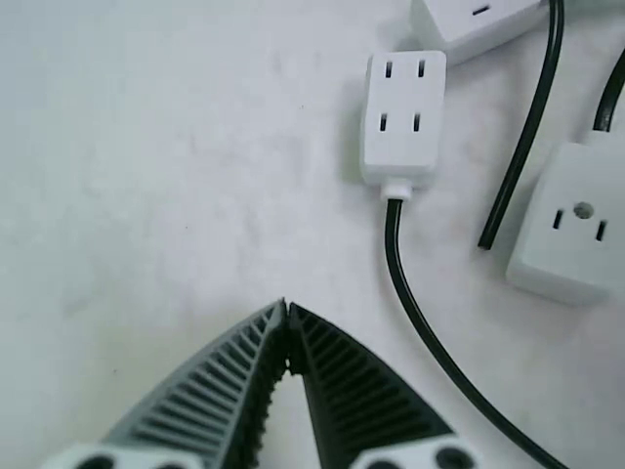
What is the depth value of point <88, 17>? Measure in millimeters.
249
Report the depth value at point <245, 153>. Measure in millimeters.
194
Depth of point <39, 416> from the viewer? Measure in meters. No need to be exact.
0.17
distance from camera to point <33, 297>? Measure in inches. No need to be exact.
8
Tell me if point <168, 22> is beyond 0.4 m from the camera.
no
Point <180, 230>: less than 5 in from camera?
no
